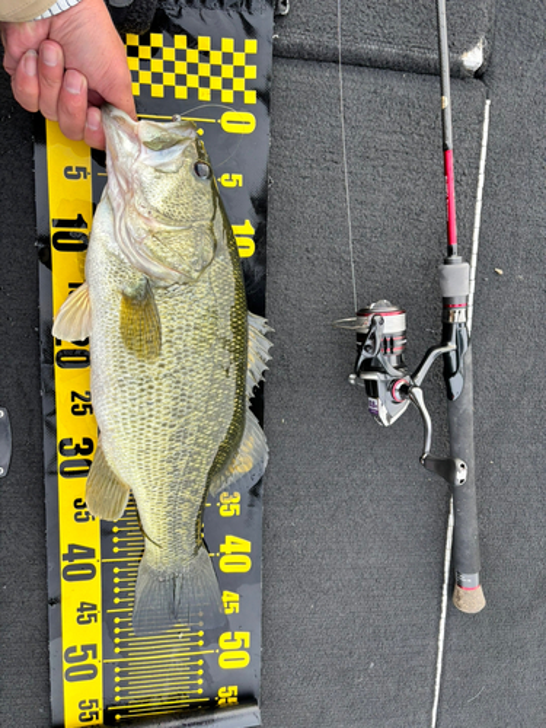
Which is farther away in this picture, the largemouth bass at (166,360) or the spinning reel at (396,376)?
My answer is the spinning reel.

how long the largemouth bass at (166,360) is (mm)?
My estimate is 401 millimetres.

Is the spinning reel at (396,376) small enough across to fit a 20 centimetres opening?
Yes.

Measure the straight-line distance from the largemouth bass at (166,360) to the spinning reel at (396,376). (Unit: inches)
I'd say 9.3 inches.

